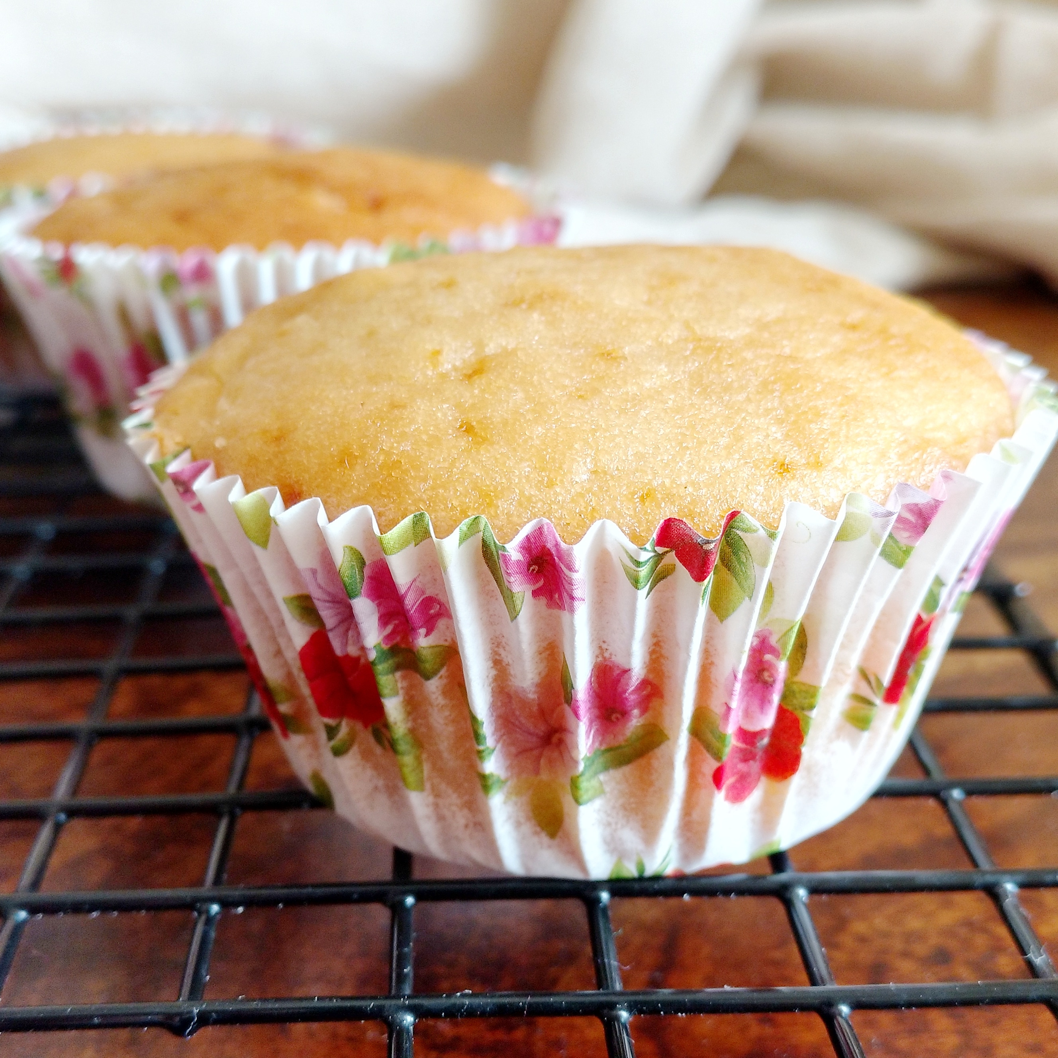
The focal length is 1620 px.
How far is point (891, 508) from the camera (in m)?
0.121
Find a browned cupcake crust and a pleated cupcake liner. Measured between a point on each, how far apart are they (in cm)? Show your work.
Browned cupcake crust: pixel (586, 392), depth ≈ 12.6 cm
Pleated cupcake liner: pixel (602, 656), depth ≈ 12.3 cm
Offset in the image plane ≈ 2.0 cm
Depth offset = 12.6 - 12.3 = 0.3 cm
Total distance = √(offset in the image plane² + depth offset²) = √(2.0² + 0.3²) = 2.0 cm
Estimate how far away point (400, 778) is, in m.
0.134
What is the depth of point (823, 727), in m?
0.133
